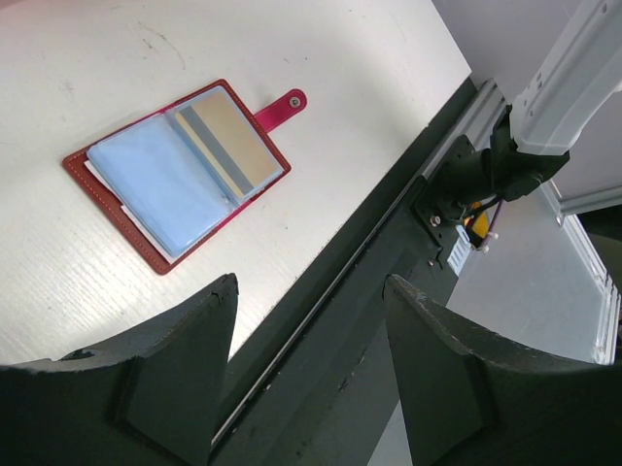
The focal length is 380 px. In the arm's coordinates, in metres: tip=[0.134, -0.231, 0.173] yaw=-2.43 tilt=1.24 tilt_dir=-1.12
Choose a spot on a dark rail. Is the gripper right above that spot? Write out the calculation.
Dark rail: at (340, 282)
Where the gripper would land: (175, 310)
Gap right in the image: about 0.160 m
Gap up in the image: about 0.037 m
Image right, in the arm's axes = (cos(yaw), sin(yaw)) = (cos(-2.43), sin(-2.43)) = (-0.757, -0.653)
Image up, in the arm's axes = (-sin(yaw), cos(yaw)) = (0.653, -0.757)
Move = gap right * image right + gap up * image up = 0.160 * (-0.757, -0.653) + 0.037 * (0.653, -0.757) = (-0.097, -0.132) m
New position = tip + move = (0.134, -0.231) + (-0.097, -0.132) = (0.037, -0.363) m
Length of the move = sqrt((-0.097)^2 + (-0.132)^2) = 0.164 m
Lined up (within 0.02 m)? 0.164 >= 0.02, so no
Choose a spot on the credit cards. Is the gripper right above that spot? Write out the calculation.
Credit cards: at (233, 140)
Where the gripper would land: (175, 310)
Gap right in the image: about 0.033 m
Gap up in the image: about 0.145 m
Image right, in the arm's axes = (cos(yaw), sin(yaw)) = (cos(-2.43), sin(-2.43)) = (-0.757, -0.653)
Image up, in the arm's axes = (-sin(yaw), cos(yaw)) = (0.653, -0.757)
Move = gap right * image right + gap up * image up = 0.033 * (-0.757, -0.653) + 0.145 * (0.653, -0.757) = (0.070, -0.131) m
New position = tip + move = (0.134, -0.231) + (0.070, -0.131) = (0.204, -0.362) m
Length of the move = sqrt(0.070^2 + (-0.131)^2) = 0.149 m
Lined up (within 0.02 m)? 0.149 >= 0.02, so no
